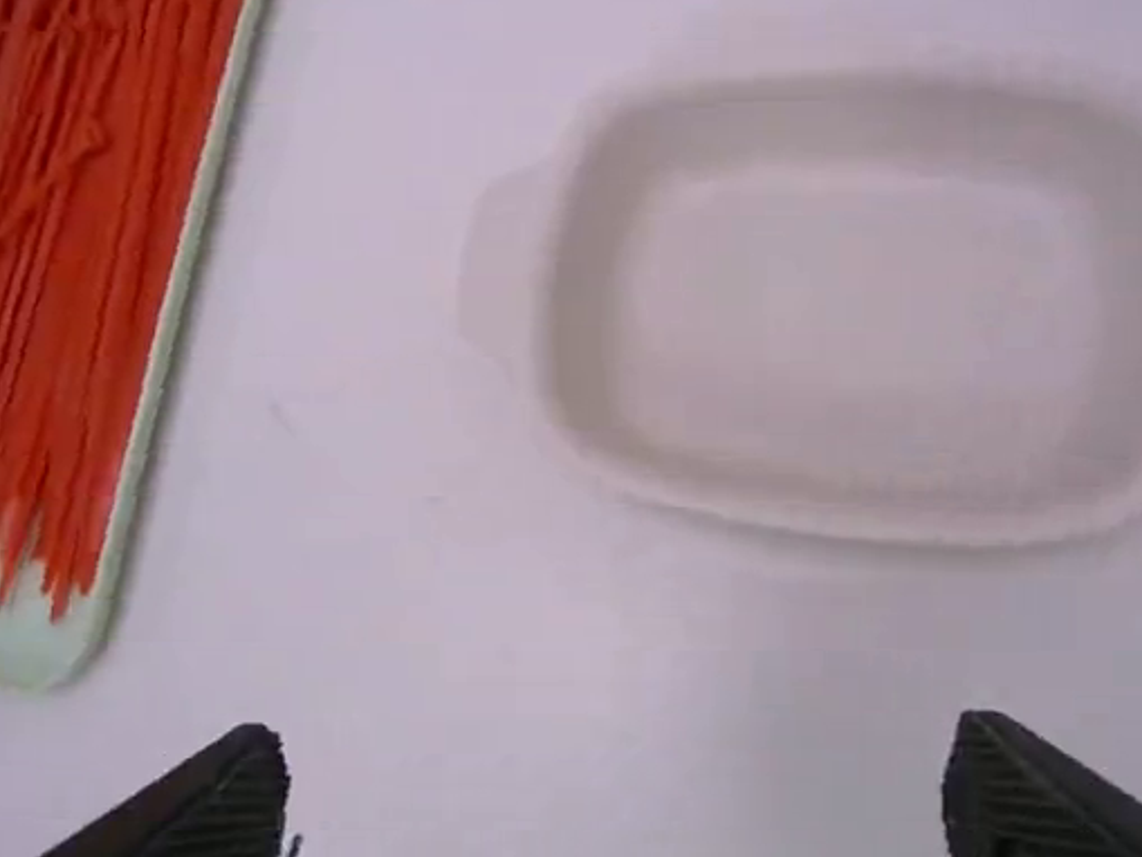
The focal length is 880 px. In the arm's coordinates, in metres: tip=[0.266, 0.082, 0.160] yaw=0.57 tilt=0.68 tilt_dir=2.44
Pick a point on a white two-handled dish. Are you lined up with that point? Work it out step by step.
White two-handled dish: at (880, 312)
Spot straight below the gripper: (765, 668)
Error right in the image ≈ 0.043 m
Error up in the image ≈ 0.114 m
Image right, in the arm's axes = (cos(yaw), sin(yaw)) = (cos(0.57), sin(0.57)) = (0.842, 0.540)
Image up, in the arm's axes = (-sin(yaw), cos(yaw)) = (-0.540, 0.842)
Move = error right * image right + error up * image up = 0.043 * (0.842, 0.540) + 0.114 * (-0.540, 0.842) = (-0.025, 0.119) m
Target = tip + move = (0.266, 0.082) + (-0.025, 0.119) = (0.241, 0.201) m
Distance to move = sqrt((-0.025)^2 + 0.119^2) = 0.122 m
Lined up (within 0.02 m)? 0.122 >= 0.02, so no
